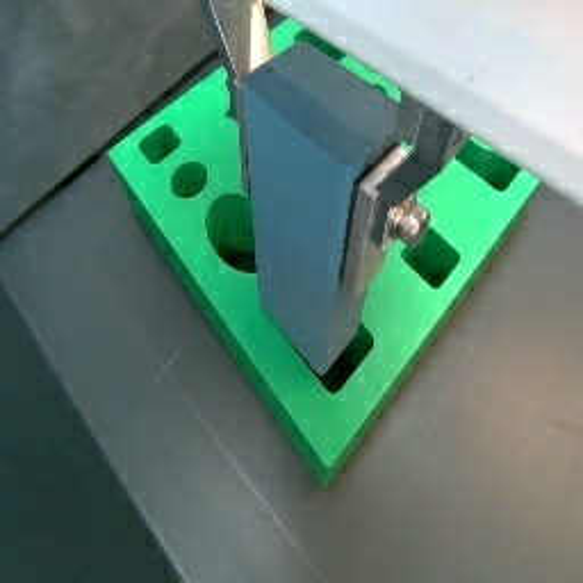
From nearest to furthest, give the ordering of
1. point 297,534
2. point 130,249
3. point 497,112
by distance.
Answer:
1. point 497,112
2. point 297,534
3. point 130,249

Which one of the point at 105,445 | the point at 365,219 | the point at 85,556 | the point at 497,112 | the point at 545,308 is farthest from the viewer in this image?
the point at 545,308

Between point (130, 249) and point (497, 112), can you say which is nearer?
point (497, 112)

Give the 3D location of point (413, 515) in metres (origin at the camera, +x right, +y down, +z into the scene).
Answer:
(0.074, 0.095, 0.203)

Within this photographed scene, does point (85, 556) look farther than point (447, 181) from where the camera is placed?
No

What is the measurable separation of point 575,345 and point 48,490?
32.2 cm

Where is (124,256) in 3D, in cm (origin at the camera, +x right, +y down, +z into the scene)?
(-13.0, -2.3, 28.7)

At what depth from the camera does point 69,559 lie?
0.518 ft

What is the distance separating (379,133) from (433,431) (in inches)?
6.41

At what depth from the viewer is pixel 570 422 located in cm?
21.8

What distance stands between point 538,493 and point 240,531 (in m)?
0.173

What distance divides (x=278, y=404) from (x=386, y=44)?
0.481 feet

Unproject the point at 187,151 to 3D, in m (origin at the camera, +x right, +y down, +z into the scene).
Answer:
(-0.070, -0.078, 0.259)

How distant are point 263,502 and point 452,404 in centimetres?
12.7

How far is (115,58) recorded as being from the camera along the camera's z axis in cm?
33.3

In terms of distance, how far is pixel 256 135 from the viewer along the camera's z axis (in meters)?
0.129

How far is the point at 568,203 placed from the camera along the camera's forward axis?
0.284 m

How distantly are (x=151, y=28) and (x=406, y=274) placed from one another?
30.8 centimetres

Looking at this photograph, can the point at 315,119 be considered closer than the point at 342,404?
Yes

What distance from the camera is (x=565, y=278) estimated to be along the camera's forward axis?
0.846 feet

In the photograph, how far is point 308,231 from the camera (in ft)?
0.436

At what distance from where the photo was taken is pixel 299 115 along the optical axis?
0.377ft

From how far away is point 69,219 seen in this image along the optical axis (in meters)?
0.306
